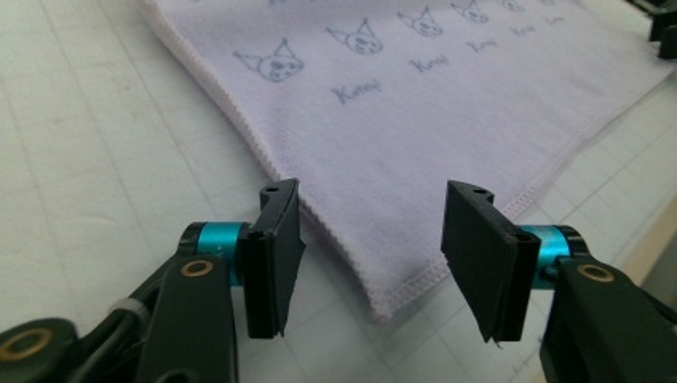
the point at (527, 342) or the point at (550, 82) nearer to camera -> The point at (527, 342)
the point at (443, 134) or the point at (187, 58) nearer to camera -> The point at (187, 58)
the point at (526, 138) or the point at (503, 268) nearer to camera -> The point at (503, 268)
How much distance separates the camera from the point at (476, 35)? -> 9 inches
